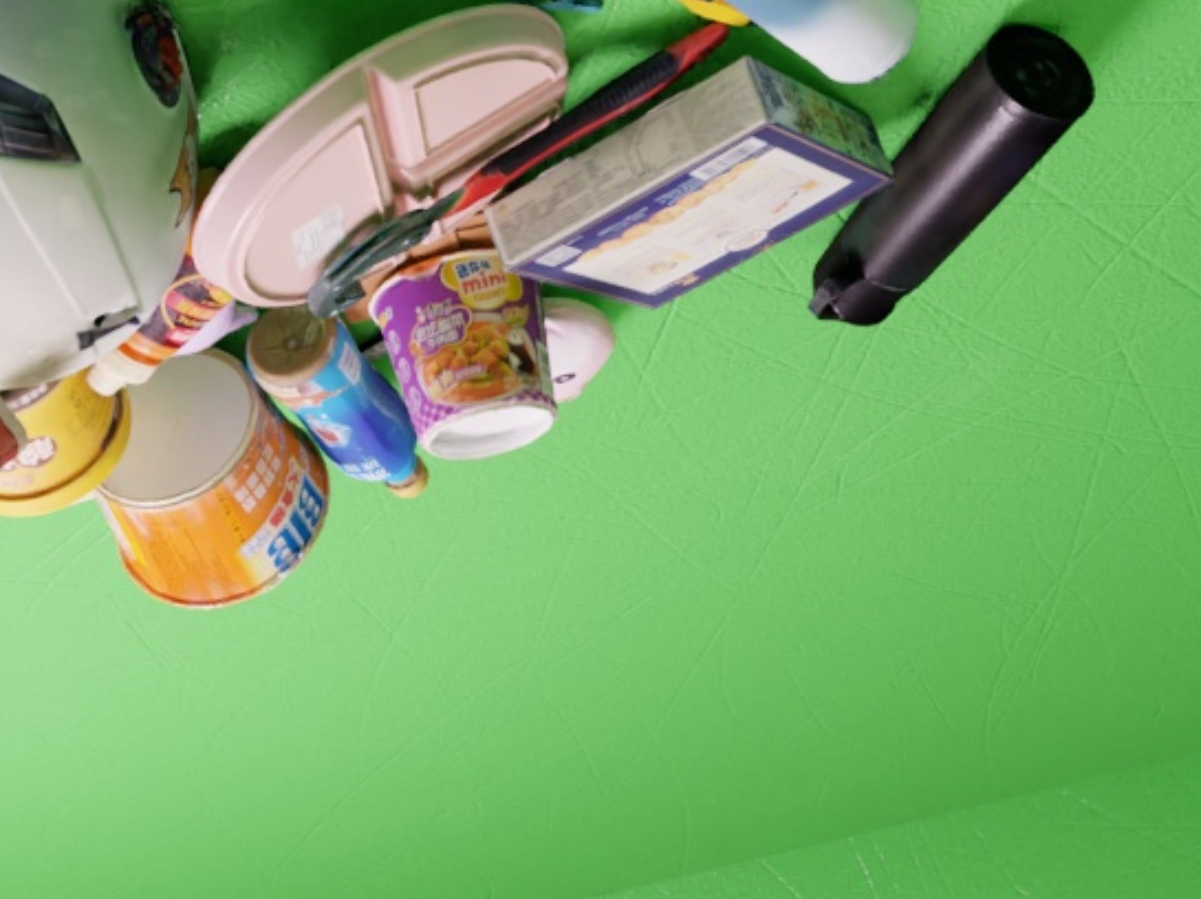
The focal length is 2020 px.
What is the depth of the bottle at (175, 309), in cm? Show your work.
Edge pixels: (196, 266), (98, 393)
Actual span across the view ~ 9.0 cm
Span in the image = sqrt((196 - 98)**2 + (393 - 266)**2) = 160 px
Distance from the camera = focal length * actual span / span in the image = 2020 * 9.0 / 160 = 113.6 cm
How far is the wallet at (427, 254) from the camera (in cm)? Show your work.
Edge pixels: (345, 310), (491, 226)
Actual span across the view ~ 10.2 cm
Span in the image = sqrt((491 - 345)**2 + (310 - 226)**2) = 168 px
Distance from the camera = focal length * actual span / span in the image = 2020 * 10.2 / 168 = 122.6 cm
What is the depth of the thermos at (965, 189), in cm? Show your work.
Edge pixels: (1068, 42), (814, 314)
Actual span across the view ~ 22.6 cm
Span in the image = sqrt((1068 - 814)**2 + (314 - 42)**2) = 372 px
Distance from the camera = focal length * actual span / span in the image = 2020 * 22.6 / 372 = 122.7 cm
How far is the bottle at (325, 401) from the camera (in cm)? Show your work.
Edge pixels: (263, 312), (421, 491)
Actual span across the view ~ 15.7 cm
Span in the image = sqrt((421 - 263)**2 + (491 - 312)**2) = 239 px
Distance from the camera = focal length * actual span / span in the image = 2020 * 15.7 / 239 = 132.7 cm
